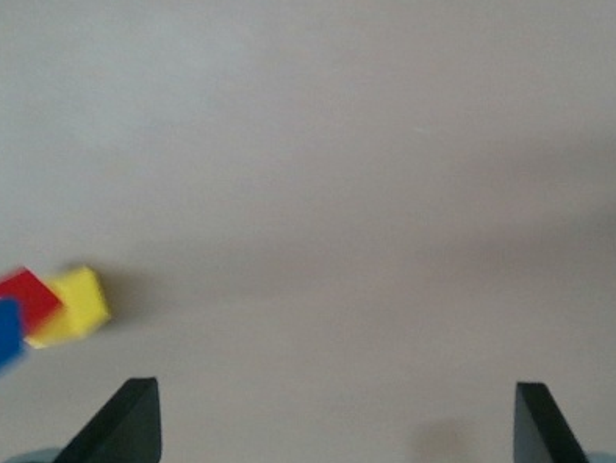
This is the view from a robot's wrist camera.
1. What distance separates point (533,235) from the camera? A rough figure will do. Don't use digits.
Fifty-two centimetres.
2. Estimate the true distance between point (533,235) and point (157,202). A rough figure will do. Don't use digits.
Thirty-four centimetres.
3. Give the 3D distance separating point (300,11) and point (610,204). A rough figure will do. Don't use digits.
Thirty-two centimetres.
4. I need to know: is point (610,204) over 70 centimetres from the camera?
No.
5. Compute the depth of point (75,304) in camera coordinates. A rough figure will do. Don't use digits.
Fifty-seven centimetres.
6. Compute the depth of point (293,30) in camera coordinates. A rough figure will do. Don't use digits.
Fifty-one centimetres.
